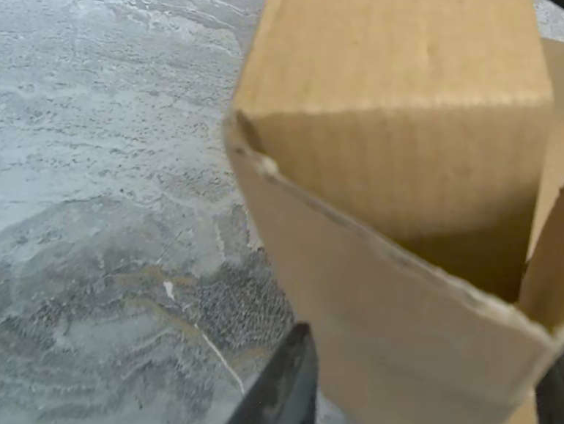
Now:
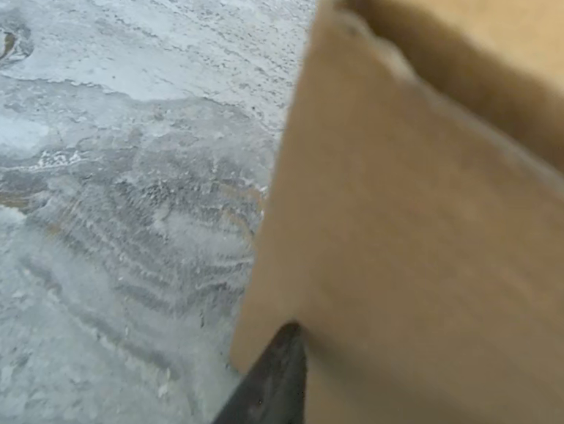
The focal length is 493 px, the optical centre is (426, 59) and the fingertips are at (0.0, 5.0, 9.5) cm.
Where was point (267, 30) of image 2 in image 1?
[109, 108]
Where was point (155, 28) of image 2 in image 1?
out of view
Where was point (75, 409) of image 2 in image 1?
out of view
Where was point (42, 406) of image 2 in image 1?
out of view
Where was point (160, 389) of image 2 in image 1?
out of view
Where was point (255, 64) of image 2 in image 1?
[109, 146]
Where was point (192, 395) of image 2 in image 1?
out of view
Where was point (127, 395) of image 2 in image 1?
out of view
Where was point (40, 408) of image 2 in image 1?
out of view
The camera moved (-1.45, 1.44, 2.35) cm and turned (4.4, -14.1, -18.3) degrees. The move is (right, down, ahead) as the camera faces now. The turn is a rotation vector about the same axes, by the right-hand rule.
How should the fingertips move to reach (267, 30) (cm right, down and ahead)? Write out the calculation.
In image 1: (109, 108)
Lens distortion: small, but non-square pixels can throw off triangulation
Depth ≈ 23.0 cm
Right of the camera = (x - centre x) · depth / focal length = (267 - 426) · 23.0 / 493 = -7.4 cm
Down from the camera = (y - centre y) · depth / focal length = (30 - 59) · 23.0 / 493 = -1.4 cm
From the fingertips = (right, down, depth) - fingertips = (-7.4, -1.4, 23.0) - (0.0, 5.0, 9.5) = (-7.4, -6.4, 13.5) cm
Would closing now pinch that exact spot? no
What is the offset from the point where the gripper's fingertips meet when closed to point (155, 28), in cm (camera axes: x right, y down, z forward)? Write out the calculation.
In image 1: out of view, so can't triangulate
Depth ≈ 21.3 cm
Right of the camera = (x - centre x) · depth / focal length = (155 - 426) · 21.3 / 493 = -11.7 cm
Down from the camera = (y - centre y) · depth / focal length = (28 - 59) · 21.3 / 493 = -1.3 cm
From the fingertips = (right, down, depth) - fingertips = (-11.7, -1.3, 21.3) - (0.0, 5.0, 9.5) = (-11.7, -6.3, 11.8) cm
Would closing now pinch that exact spot? no
